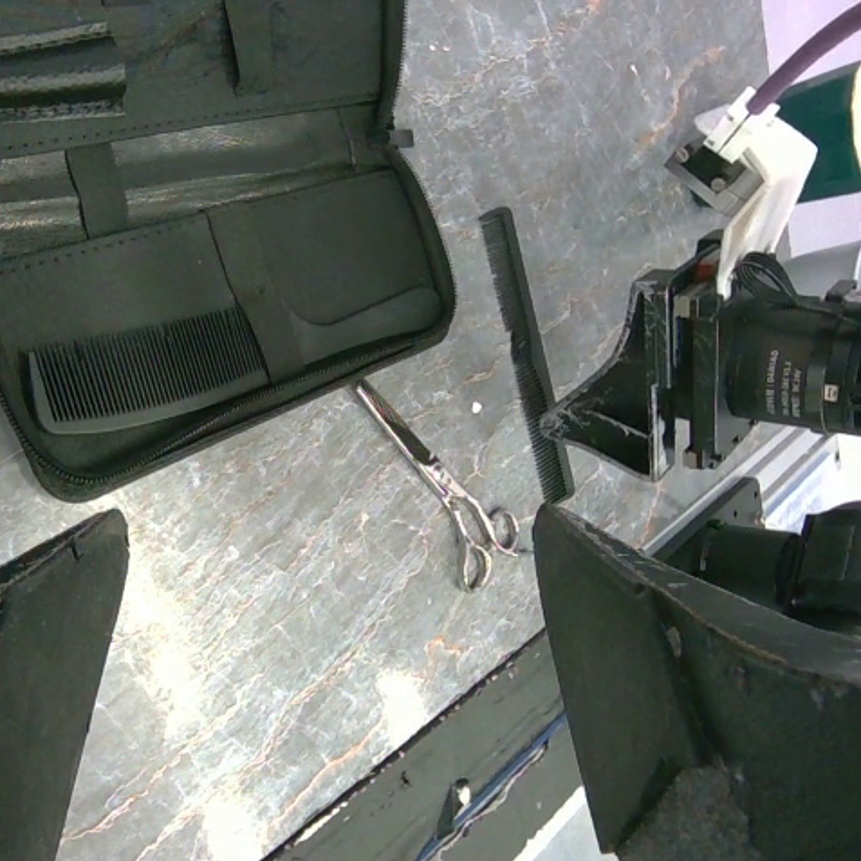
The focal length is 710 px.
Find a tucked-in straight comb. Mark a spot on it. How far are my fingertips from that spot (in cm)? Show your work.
Where the fingertips would meet: pixel (328, 524), depth ~ 14.9 cm
Tucked-in straight comb: pixel (107, 383), depth ~ 25.9 cm
Forward = object depth - fingertip depth = 25.9 - 14.9 = 11.0 cm
Right of the fingertips ~ -8.2 cm
Down from the fingertips ~ -3.8 cm
Straight-line distance = sqrt(forward**2 + right**2 + down**2) = sqrt(11.0**2 + (-8.2)**2 + (-3.8)**2) = 14.2 cm
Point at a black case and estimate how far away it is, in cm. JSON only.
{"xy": [172, 199], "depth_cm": 27.8}
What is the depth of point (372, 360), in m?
0.336
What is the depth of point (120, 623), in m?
0.277
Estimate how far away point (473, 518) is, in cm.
39.6
